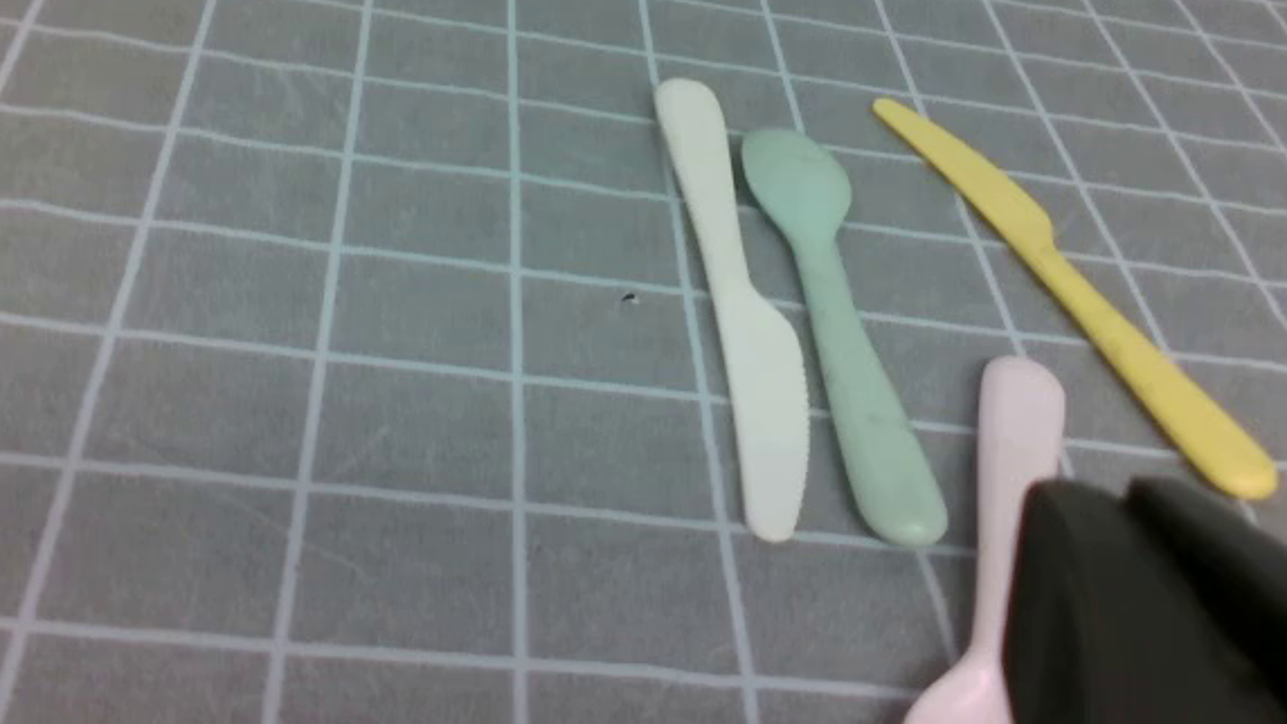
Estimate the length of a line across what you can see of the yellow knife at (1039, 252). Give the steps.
True size ≈ 17.5 cm
Endpoints: (905, 106), (1264, 496)
Size in pixels = √((1264 - 905)² + (496 - 106)²) = 530 px
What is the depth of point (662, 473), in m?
0.341
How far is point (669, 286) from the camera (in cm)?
39.3
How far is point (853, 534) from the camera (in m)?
0.342
